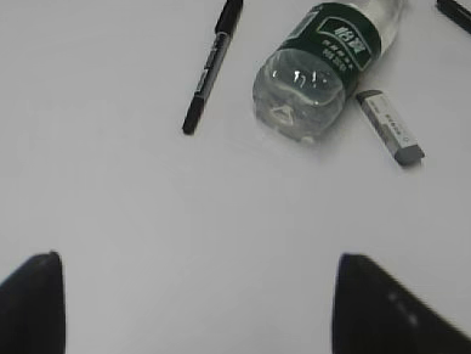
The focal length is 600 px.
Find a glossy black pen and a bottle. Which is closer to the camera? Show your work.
Glossy black pen: at (231, 11), depth ≈ 46.3 cm
Bottle: at (304, 84), depth ≈ 37.8 cm
Comparison: 37.8 < 46.3
Closer to the camera: bottle
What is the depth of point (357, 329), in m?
0.10
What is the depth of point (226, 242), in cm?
36.5
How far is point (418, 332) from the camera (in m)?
0.09
